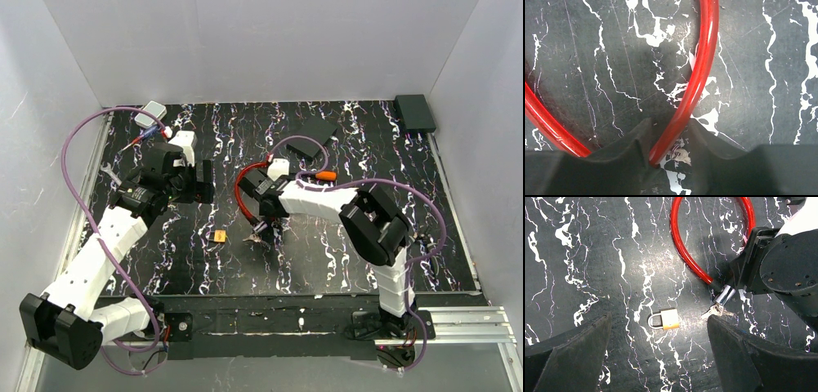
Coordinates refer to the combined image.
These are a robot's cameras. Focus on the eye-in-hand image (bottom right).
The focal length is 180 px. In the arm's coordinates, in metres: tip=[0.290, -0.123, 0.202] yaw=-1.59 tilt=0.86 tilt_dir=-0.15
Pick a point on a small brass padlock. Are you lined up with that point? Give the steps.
Small brass padlock: at (666, 319)
Going straight down, the gripper lands at: (645, 302)
Error right in the picture ≈ 0.040 m
Error up in the picture ≈ -0.030 m
Picture right, in the arm's axes = (cos(yaw), sin(yaw)) = (cos(-1.59), sin(-1.59)) = (-0.019, -1.000)
Picture up, in the arm's axes = (-sin(yaw), cos(yaw)) = (1.000, -0.019)
Move = error right × picture right + error up × picture up = 0.040 × (-0.019, -1.000) + (-0.030) × (1.000, -0.019) = (-0.031, -0.039) m
Goal = tip + move = (0.290, -0.123) + (-0.031, -0.039) = (0.259, -0.162) m
Length of the move = √((-0.031)² + (-0.039)²) = 0.050 m
Lined up (within 0.02 m)? 0.050 ≥ 0.02, so no
